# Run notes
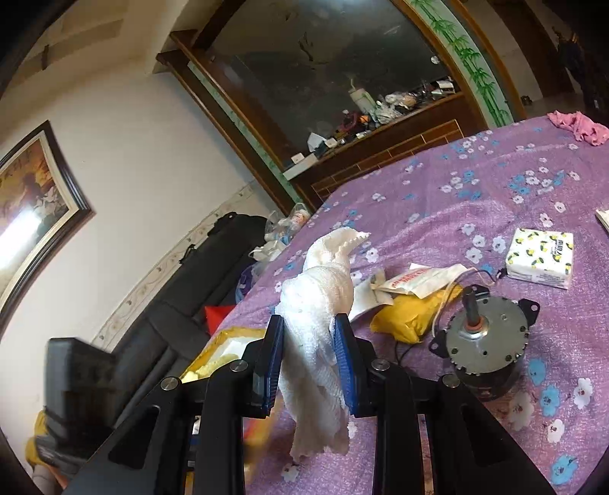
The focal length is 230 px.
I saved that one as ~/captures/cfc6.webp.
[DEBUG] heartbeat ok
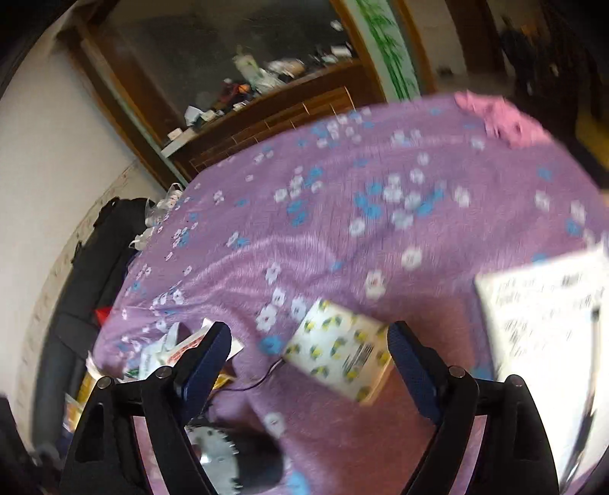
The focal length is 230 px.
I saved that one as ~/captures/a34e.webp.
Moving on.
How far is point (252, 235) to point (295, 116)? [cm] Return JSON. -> {"result_cm": 85}
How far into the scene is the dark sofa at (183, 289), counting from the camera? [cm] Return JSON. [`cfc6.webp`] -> {"result_cm": 117}
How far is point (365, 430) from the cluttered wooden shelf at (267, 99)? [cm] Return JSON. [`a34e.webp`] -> {"result_cm": 113}
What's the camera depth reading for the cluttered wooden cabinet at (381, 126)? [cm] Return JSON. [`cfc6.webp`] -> {"result_cm": 98}
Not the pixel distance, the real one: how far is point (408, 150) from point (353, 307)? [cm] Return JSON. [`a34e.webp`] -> {"result_cm": 26}
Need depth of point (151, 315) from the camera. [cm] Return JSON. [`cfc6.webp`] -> {"result_cm": 102}
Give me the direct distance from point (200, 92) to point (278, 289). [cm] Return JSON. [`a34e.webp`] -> {"result_cm": 138}
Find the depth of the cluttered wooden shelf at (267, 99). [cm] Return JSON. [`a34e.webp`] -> {"result_cm": 86}
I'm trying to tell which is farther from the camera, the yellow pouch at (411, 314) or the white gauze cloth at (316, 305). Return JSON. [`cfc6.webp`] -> {"result": "yellow pouch"}
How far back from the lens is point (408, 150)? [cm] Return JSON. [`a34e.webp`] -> {"result_cm": 31}
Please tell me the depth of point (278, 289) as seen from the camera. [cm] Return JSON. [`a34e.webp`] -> {"result_cm": 25}
